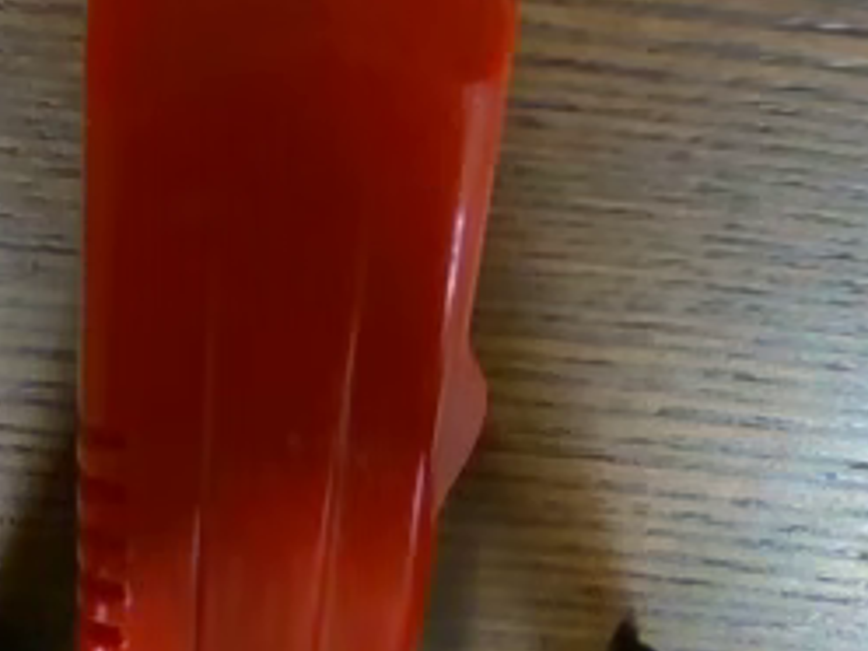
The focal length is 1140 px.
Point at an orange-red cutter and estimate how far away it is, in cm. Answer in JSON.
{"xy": [299, 43], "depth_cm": 6.1}
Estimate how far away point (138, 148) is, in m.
0.064
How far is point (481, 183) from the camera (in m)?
0.066
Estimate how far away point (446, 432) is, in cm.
7.2
